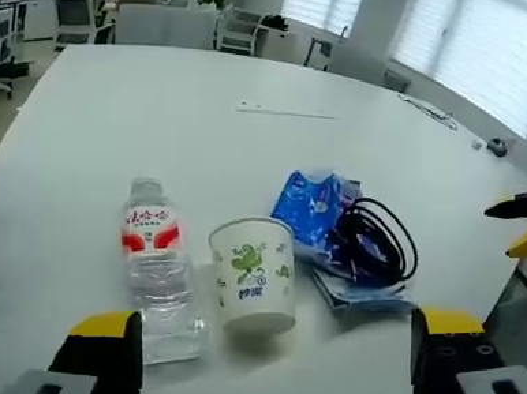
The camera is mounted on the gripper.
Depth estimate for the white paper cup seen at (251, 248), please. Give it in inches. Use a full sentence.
Along the camera's viewing axis, the white paper cup seen at (251, 248) is 8.3in out.
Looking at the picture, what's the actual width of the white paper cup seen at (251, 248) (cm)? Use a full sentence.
In reality, the white paper cup seen at (251, 248) is 5.8cm wide.
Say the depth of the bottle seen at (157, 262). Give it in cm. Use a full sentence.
The distance between the lens and the bottle seen at (157, 262) is 17.9cm.
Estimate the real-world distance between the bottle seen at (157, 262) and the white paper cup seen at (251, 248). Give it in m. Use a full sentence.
The segment joining the bottle seen at (157, 262) and the white paper cup seen at (251, 248) has a length of 0.070m.
